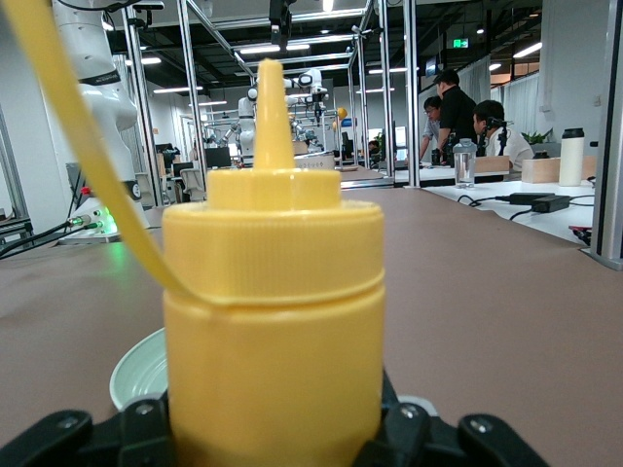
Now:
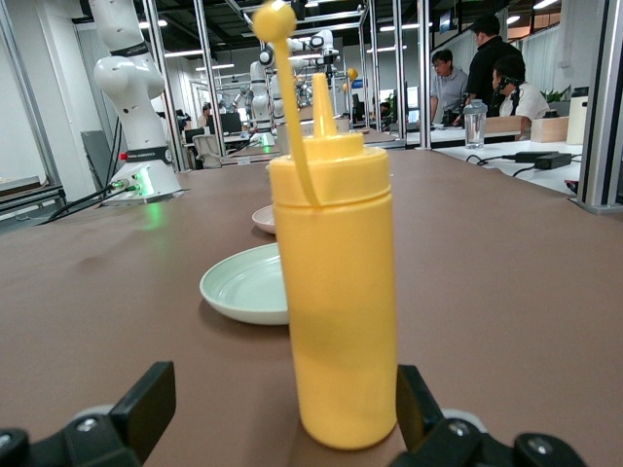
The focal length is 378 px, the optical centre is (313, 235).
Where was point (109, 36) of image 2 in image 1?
[76, 63]
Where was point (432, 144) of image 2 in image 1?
[421, 183]
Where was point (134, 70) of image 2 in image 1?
[101, 99]
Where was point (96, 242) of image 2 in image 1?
[29, 292]
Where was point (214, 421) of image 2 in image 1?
out of view
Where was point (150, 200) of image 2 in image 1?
[112, 239]
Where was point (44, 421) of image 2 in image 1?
out of view
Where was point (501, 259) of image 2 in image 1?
[515, 332]
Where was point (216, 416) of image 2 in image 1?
out of view
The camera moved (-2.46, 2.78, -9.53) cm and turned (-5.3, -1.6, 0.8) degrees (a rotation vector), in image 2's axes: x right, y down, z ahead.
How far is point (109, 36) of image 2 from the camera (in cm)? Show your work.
In image 1: (76, 63)
Lens distortion: small
With the camera's turn undone = (76, 63) rotated by (5.3, 1.6, -0.8) degrees = (77, 26)
Shift in x = 77 - 109 = -32 px
Pixels from centre = 77 - 313 = -236 px
Depth = (focal length · move right - pixels from centre · move ahead) / shift = (378 · (-2.46) - (-236) · (-9.53)) / (-32) = (-929.88 - 2249.08) / (-32) = -3178.96 / (-32) = 99.3 cm
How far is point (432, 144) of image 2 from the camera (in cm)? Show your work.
In image 1: (421, 183)
Lens distortion: small
With the camera's turn undone = (421, 183) rotated by (5.3, 1.6, -0.8) degrees = (434, 145)
Shift in x = 434 - 432 = 2 px, too small to triangulate
Depth by eye ≈ 212.6 cm
